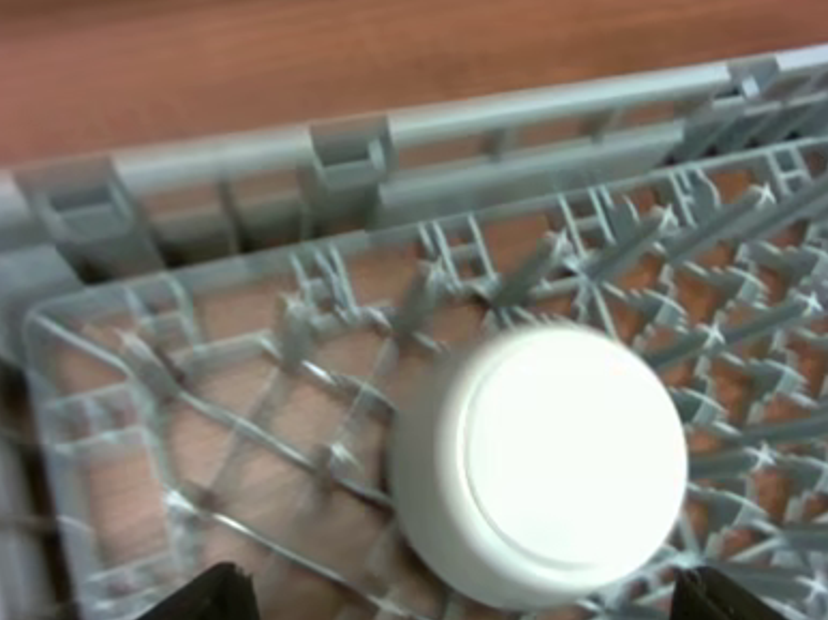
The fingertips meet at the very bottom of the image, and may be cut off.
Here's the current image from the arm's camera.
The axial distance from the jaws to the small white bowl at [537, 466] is thirteen centimetres.
